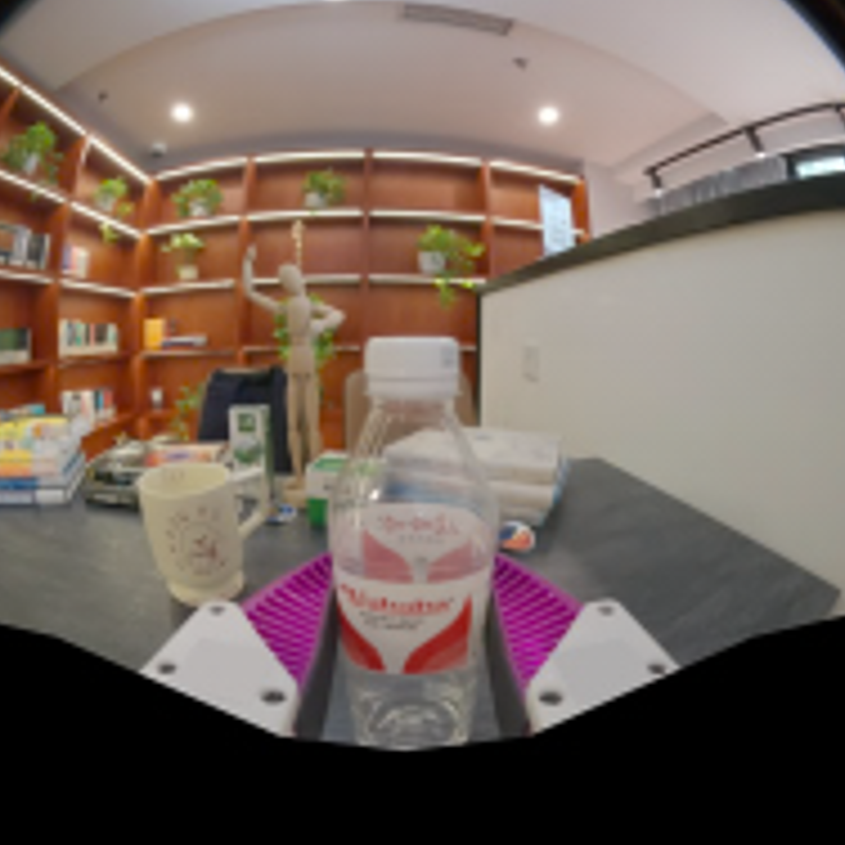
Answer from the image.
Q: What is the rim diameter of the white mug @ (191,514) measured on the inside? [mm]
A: About 84 millimeters.
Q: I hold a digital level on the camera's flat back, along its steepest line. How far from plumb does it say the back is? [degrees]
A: About 12°.
